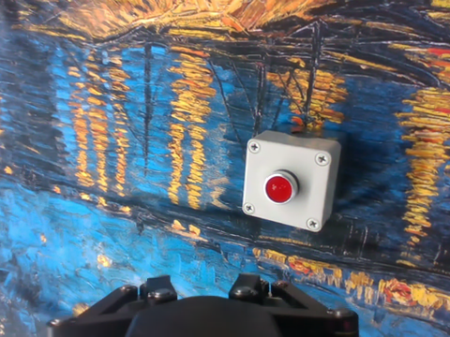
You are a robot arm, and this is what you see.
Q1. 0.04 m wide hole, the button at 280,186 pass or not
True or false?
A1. True.

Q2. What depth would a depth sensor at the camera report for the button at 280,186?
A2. 0.364 m.

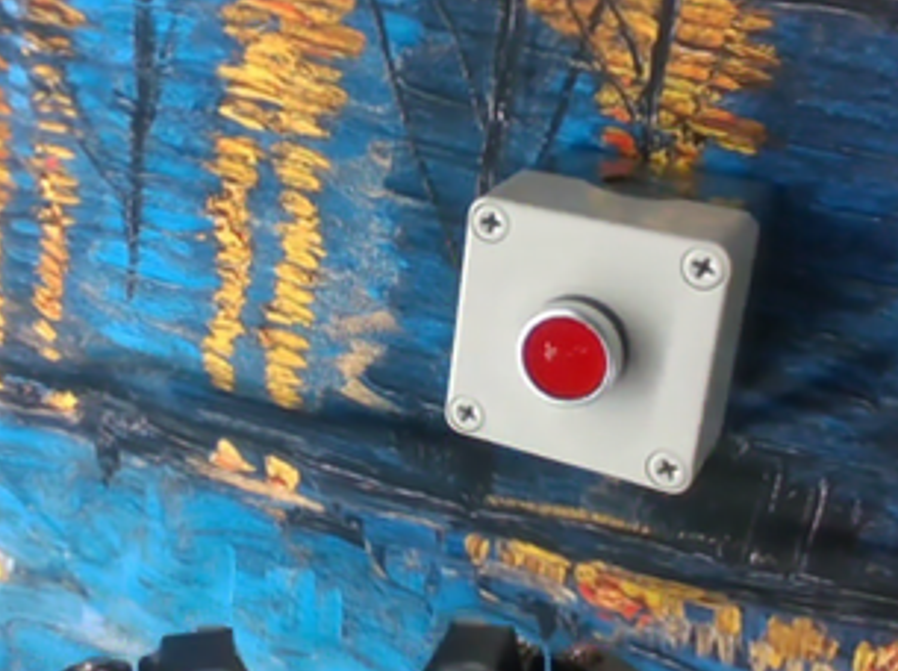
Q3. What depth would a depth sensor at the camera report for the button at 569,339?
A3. 0.364 m.

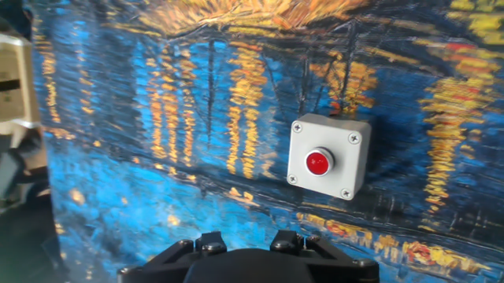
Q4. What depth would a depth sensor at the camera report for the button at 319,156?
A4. 0.361 m.

